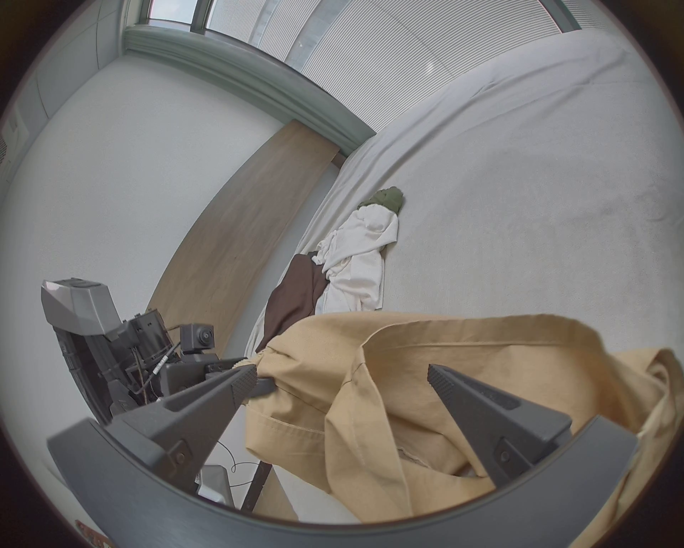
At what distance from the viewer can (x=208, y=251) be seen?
71.0 centimetres

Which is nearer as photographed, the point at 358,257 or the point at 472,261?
the point at 472,261

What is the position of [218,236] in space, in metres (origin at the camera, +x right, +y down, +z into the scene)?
(-0.559, -0.176, 0.737)

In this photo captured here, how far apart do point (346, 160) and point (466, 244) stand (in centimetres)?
115.0

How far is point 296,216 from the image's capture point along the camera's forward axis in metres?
0.970

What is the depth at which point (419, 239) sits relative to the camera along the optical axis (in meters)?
0.268

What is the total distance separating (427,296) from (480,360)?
109mm

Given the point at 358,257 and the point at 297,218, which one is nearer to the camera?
the point at 358,257

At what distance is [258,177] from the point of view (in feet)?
2.805

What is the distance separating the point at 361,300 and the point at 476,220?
19.9 centimetres

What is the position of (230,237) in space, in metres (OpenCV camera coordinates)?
(-0.509, -0.171, 0.764)

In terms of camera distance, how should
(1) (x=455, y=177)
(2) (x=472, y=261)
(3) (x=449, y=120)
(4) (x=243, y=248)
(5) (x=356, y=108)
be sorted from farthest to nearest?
(5) (x=356, y=108), (4) (x=243, y=248), (3) (x=449, y=120), (1) (x=455, y=177), (2) (x=472, y=261)

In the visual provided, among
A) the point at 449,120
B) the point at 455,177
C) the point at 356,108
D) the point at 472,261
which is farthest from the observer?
the point at 356,108

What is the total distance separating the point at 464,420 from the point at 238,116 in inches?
60.03

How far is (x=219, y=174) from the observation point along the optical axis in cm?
80.1

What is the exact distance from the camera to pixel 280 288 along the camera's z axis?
0.536 meters

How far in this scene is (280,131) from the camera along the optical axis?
0.942 m

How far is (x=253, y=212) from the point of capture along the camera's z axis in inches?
32.53

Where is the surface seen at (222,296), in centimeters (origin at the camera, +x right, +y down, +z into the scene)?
(-51.8, 9.3, 72.1)

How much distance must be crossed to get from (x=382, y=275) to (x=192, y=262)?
0.809 metres

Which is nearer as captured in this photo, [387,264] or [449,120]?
[387,264]

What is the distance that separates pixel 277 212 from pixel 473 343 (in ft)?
3.133

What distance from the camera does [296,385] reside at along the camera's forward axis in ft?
0.440
